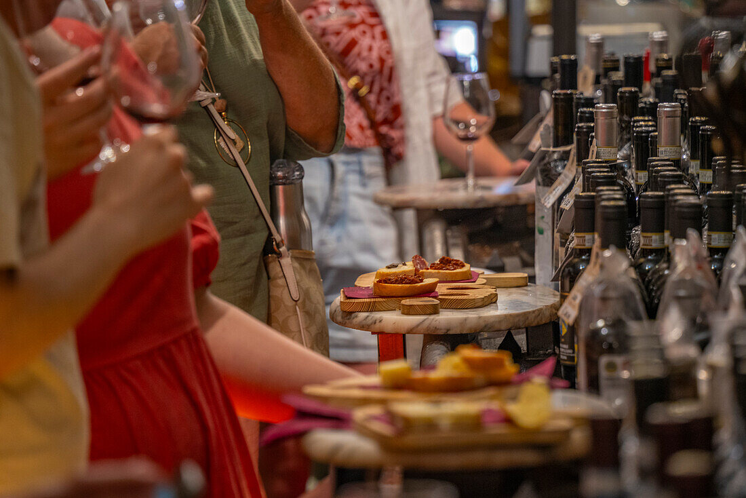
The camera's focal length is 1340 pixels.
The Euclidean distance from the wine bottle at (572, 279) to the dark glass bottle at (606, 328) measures 0.33 m.
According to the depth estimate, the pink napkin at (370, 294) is 2.44 m from the camera.
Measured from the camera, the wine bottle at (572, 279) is 2.17 m away.
